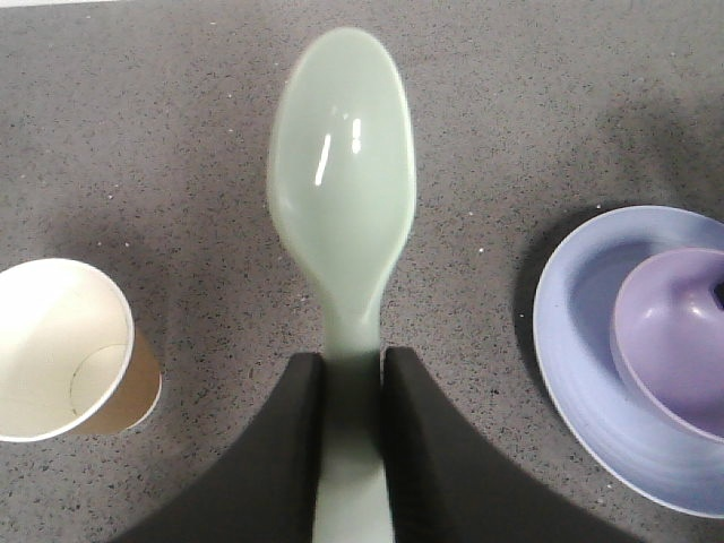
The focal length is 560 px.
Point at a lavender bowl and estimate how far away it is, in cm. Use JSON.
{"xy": [668, 322], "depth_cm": 41.7}
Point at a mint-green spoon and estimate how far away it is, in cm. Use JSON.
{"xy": [341, 187], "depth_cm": 11.9}
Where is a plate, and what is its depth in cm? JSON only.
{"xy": [672, 466], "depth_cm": 38.5}
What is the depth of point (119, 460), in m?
0.374
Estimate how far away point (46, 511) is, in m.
0.359
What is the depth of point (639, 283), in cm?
37.8
